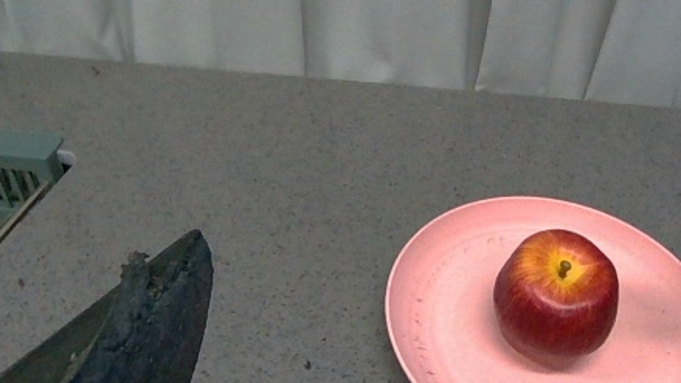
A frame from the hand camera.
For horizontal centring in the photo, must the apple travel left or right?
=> left
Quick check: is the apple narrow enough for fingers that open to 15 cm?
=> yes
